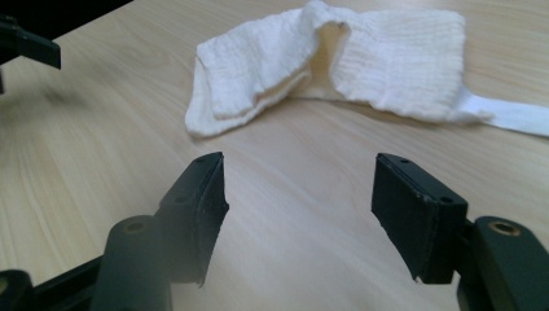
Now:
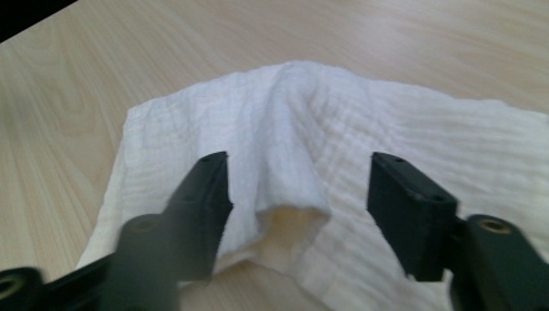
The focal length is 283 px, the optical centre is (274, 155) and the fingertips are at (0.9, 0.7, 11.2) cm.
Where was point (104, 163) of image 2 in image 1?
[184, 77]
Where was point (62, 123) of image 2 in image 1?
[143, 63]
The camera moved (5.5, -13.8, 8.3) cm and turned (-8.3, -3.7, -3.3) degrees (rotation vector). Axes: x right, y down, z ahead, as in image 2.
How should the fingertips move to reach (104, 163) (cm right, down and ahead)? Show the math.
In image 1: (184, 77)
Lens distortion: small
Without the rotation = (184, 77) rotated by (8.3, 3.7, 3.3) degrees = (206, 28)
Parallax in y = 28 - 163 = -135 px
Pixels from centre = 28 - 155 = -127 px
Depth = (focal length · move down - pixels from centre · move ahead) / parallax = (283 · (-13.8) - (-127) · 8.3) / (-135) = (-3905.4 - (-1054.1)) / (-135) = -2851.3 / (-135) = 21.1 cm
Right of the camera ≈ -12.8 cm
Down from the camera ≈ 0.7 cm
Offset = (right, down, depth) - fingertips = (-12.8, 0.7, 21.1) - (0.9, 0.7, 11.2) = (-13.7, 0.0, 9.9) cm
Between the fingers? no
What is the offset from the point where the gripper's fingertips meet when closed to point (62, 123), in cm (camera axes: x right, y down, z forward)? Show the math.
In image 1: (143, 63)
Lens distortion: small
Without the rotation = (143, 63) rotated by (8.3, 3.7, 3.3) degrees = (164, 11)
Parallax in y = 11 - 123 = -112 px
Pixels from centre = 11 - 155 = -144 px
Depth = (focal length · move down - pixels from centre · move ahead) / parallax = (283 · (-13.8) - (-144) · 8.3) / (-112) = (-3905.4 - (-1195.2)) / (-112) = -2710.2 / (-112) = 24.2 cm
Right of the camera ≈ -18.3 cm
Down from the camera ≈ -2.7 cm
Offset = (right, down, depth) - fingertips = (-18.3, -2.7, 24.2) - (0.9, 0.7, 11.2) = (-19.2, -3.4, 13.0) cm
Between the fingers? no
